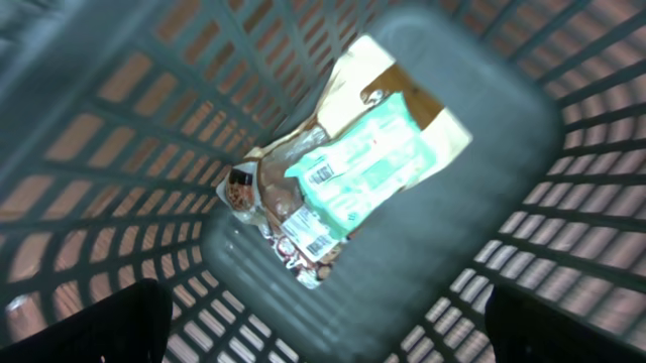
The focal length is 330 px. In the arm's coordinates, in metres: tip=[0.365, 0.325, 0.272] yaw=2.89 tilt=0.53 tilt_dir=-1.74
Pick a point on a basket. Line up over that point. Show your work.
Basket: pixel (565, 252)
Spot straight below the gripper: (333, 233)
Error right in the picture ≈ 0.165 m
Error up in the picture ≈ -0.005 m
Picture right, in the arm's axes = (cos(yaw), sin(yaw)) = (cos(2.89), sin(2.89)) = (-0.969, 0.249)
Picture up, in the arm's axes = (-sin(yaw), cos(yaw)) = (-0.249, -0.969)
Move = error right · picture right + error up · picture up = 0.165 · (-0.969, 0.249) + (-0.005) · (-0.249, -0.969) = (-0.159, 0.046) m
New position = tip + move = (0.365, 0.325) + (-0.159, 0.046) = (0.206, 0.371) m
Length of the move = √((-0.159)² + 0.046²) = 0.166 m
Lined up already (within 0.02 m)? 0.166 ≥ 0.02, so no
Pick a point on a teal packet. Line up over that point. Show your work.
Teal packet: pixel (368, 171)
Spot straight below the gripper: (333, 233)
Error right in the picture ≈ 0.031 m
Error up in the picture ≈ 0.057 m
Picture right, in the arm's axes = (cos(yaw), sin(yaw)) = (cos(2.89), sin(2.89)) = (-0.969, 0.249)
Picture up, in the arm's axes = (-sin(yaw), cos(yaw)) = (-0.249, -0.969)
Move = error right · picture right + error up · picture up = 0.031 · (-0.969, 0.249) + 0.057 · (-0.249, -0.969) = (-0.044, -0.048) m
New position = tip + move = (0.365, 0.325) + (-0.044, -0.048) = (0.321, 0.277) m
Length of the move = √((-0.044)² + (-0.048)²) = 0.065 m
Lined up already (within 0.02 m)? 0.065 ≥ 0.02, so no
